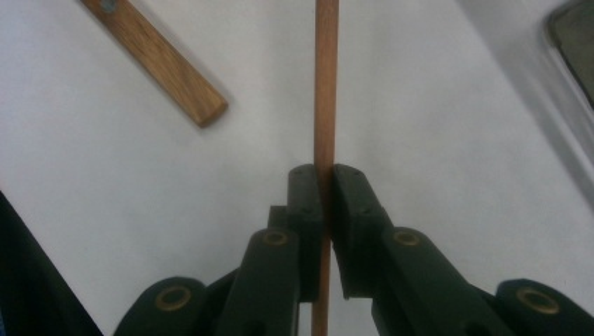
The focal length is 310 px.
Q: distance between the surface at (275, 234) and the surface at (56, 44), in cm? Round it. 14 cm
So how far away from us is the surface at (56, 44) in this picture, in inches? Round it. 5 in
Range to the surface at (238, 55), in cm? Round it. 14 cm
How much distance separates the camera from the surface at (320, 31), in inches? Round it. 3 in
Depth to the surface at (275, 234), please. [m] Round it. 0.07 m
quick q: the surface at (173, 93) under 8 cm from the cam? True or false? False
